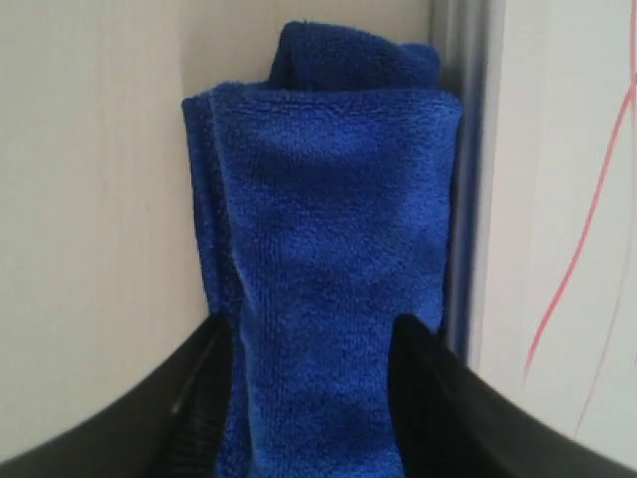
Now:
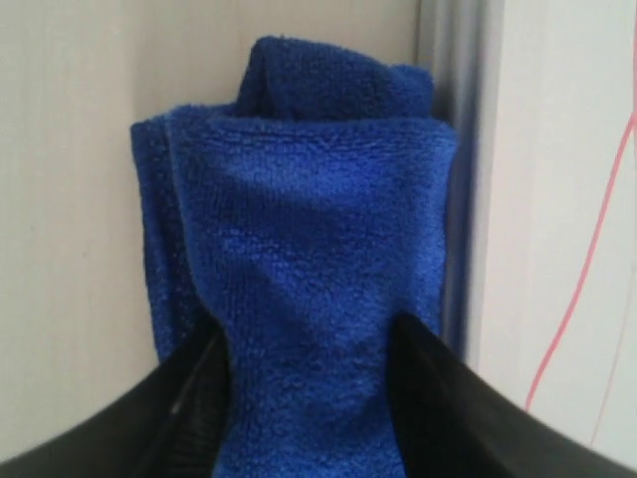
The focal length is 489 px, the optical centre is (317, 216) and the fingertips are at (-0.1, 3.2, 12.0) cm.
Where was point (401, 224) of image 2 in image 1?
[405, 178]
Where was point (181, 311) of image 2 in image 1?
[224, 257]
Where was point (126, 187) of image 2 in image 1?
[180, 154]
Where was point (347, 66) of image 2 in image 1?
[360, 45]
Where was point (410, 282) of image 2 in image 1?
[414, 231]
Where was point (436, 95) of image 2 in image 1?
[447, 69]
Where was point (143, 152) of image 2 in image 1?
[194, 124]
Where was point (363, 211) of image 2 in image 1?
[373, 167]
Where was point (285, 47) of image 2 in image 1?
[307, 30]
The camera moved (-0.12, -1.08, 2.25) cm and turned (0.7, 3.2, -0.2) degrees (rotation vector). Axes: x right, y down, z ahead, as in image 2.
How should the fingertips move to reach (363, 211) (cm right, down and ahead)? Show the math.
In image 1: (373, 167)
Lens distortion: small
With the camera's turn undone = (373, 167) rotated by (-0.7, -3.2, 0.2) degrees = (346, 173)
Disparity in y = 173 - 211 = -38 px
Pixels from centre = 173 - 216 = -43 px
Depth = (focal length × move down - pixels from centre × move ahead) / disparity = (489 × (-1.08) - (-43) × 2.25) / (-38) = (-528.12 - (-96.75)) / (-38) = -431.37 / (-38) = 11.4 cm
Right of the camera = (x - centre x) × depth / focal length = (363 - 317) × 11.4 / 489 = 1.1 cm
Down from the camera = (y - centre y) × depth / focal length = (211 - 216) × 11.4 / 489 = -0.1 cm
From the fingertips = (right, down, depth) - fingertips = (1.1, -0.1, 11.4) - (-0.1, 3.2, 12.0) = (1.2, -3.3, -0.6) cm
Would closing now pinch that exact spot? no
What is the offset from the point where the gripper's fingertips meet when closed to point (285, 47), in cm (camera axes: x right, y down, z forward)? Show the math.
In image 1: (307, 30)
Lens distortion: small
With the camera's turn undone = (307, 30) rotated by (-0.7, -3.2, 0.2) degrees = (280, 36)
Disparity in y = 36 - 47 = -11 px
Pixels from centre = 36 - 216 = -180 px
Depth = (focal length × move down - pixels from centre × move ahead) / disparity = (489 × (-1.08) - (-180) × 2.25) / (-11) = (-528.12 - (-405)) / (-11) = -123.12 / (-11) = 11.2 cm
Right of the camera = (x - centre x) × depth / focal length = (285 - 317) × 11.2 / 489 = -0.7 cm
Down from the camera = (y - centre y) × depth / focal length = (47 - 216) × 11.2 / 489 = -3.9 cm
From the fingertips = (right, down, depth) - fingertips = (-0.7, -3.9, 11.2) - (-0.1, 3.2, 12.0) = (-0.6, -7.1, -0.8) cm
Would closing now pinch that exact spot? no
